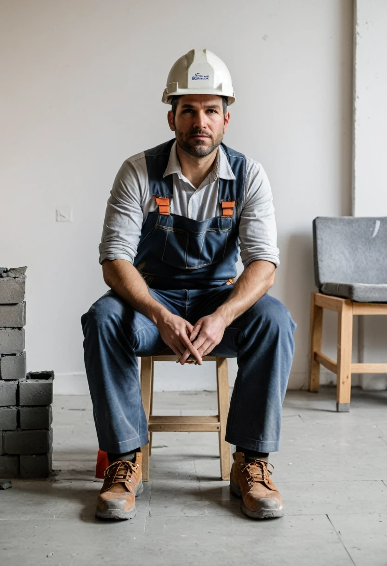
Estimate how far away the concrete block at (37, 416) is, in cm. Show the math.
Endpoints: (19, 417), (52, 417)
Physical span ~ 10.9 cm
Span in the image = 52 - 19 = 33 px
Focal length ~ 560 px
Distance = focal length * physical span / span in the image = 560 * 10.9 / 33 = 185.0 cm
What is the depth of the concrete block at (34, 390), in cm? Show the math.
Endpoints: (18, 388), (53, 388)
Physical span ~ 11.5 cm
Span in the image = 53 - 18 = 35 px
Distance = focal length * physical span / span in the image = 560 * 11.5 / 35 = 184.0 cm
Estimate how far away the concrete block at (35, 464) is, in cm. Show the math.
Endpoints: (19, 464), (52, 464)
Physical span ~ 10.9 cm
Span in the image = 52 - 19 = 33 px
Distance = focal length * physical span / span in the image = 560 * 10.9 / 33 = 185.0 cm
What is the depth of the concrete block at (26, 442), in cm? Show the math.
Endpoints: (0, 444), (52, 442)
Physical span ~ 17.5 cm
Span in the image = sqrt((52 - 0)**2 + (444 - 442)**2) = 52 px
Distance = focal length * physical span / span in the image = 560 * 17.5 / 52 = 188.5 cm
